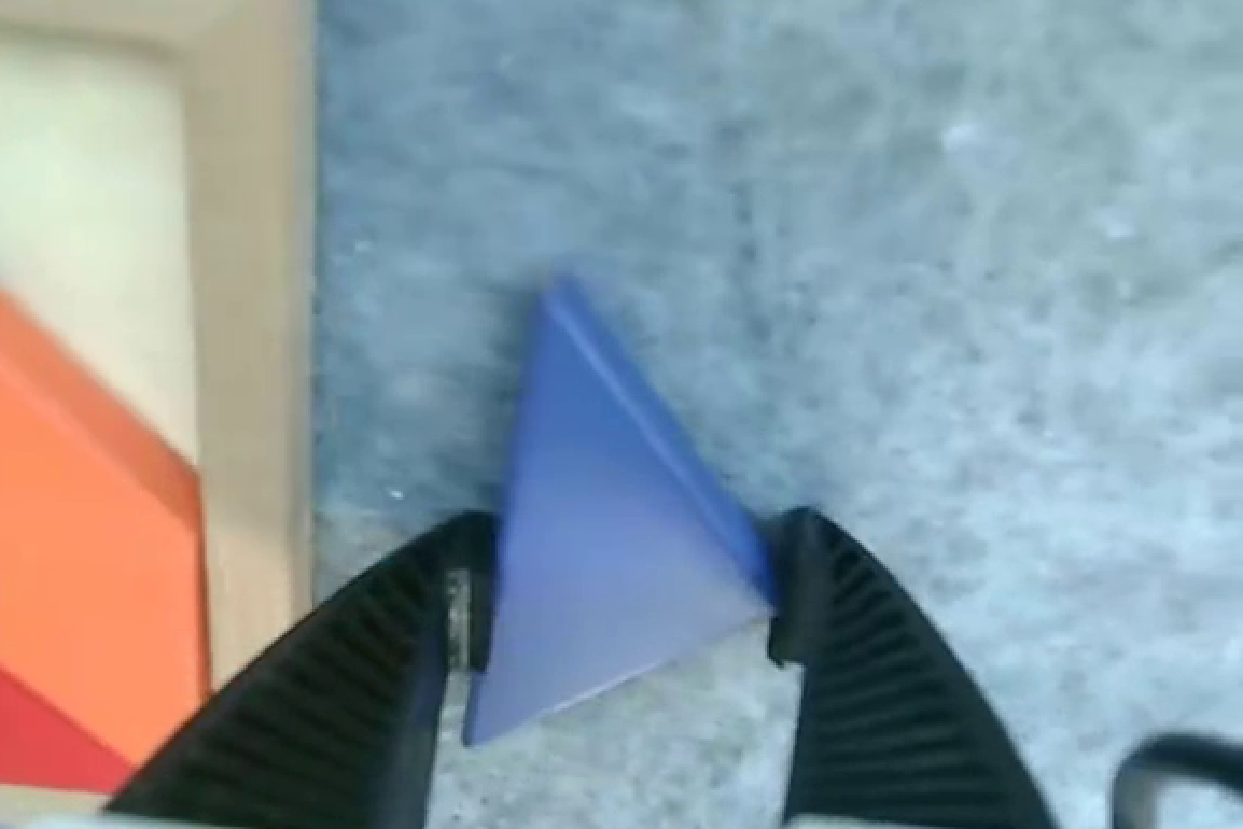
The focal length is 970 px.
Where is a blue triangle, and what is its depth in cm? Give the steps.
Position in the image: (587, 470)
Opposite edges: (502, 509), (765, 547)
Size in pixels = √((765 - 502)² + (547 - 509)²) = 266 px
Physical size ≈ 3.0 cm
Depth = focal length × physical size / size in pixels = 970 × 3.0 / 266 = 10.9 cm
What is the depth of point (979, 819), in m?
0.08
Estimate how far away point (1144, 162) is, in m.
0.09
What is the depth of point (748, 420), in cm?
11.0
